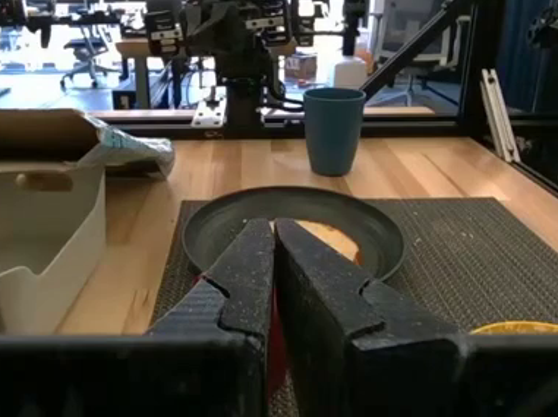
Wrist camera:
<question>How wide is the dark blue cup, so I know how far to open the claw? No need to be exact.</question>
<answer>68 mm</answer>
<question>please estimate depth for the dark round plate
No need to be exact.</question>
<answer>504 mm</answer>
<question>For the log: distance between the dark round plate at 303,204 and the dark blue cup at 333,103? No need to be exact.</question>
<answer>144 mm</answer>
